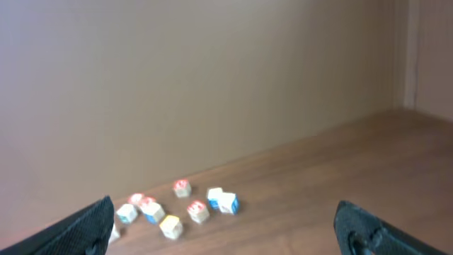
Work out where to send the fingers, relative to themselves, to reach the small pale wooden cube at (170,226).
Answer:
10.9 cm left, 30.2 cm down and 26.3 cm forward.
